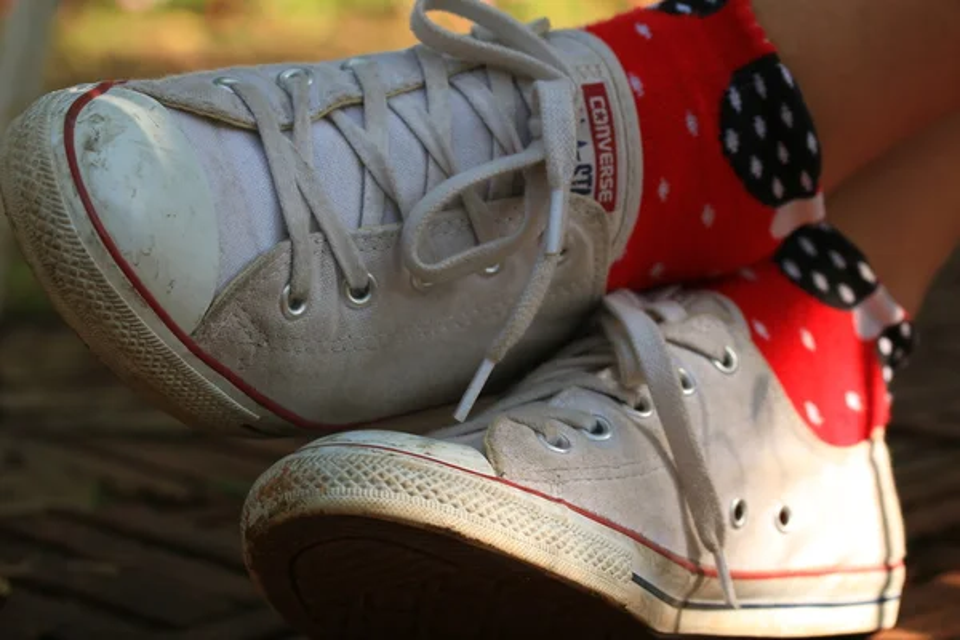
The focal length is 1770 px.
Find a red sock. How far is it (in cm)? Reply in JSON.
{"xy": [824, 332], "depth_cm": 73.9}
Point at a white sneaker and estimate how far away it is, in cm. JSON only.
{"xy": [594, 504], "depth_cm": 63.0}
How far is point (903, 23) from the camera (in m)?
0.709
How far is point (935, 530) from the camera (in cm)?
79.1
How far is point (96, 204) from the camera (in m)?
0.592
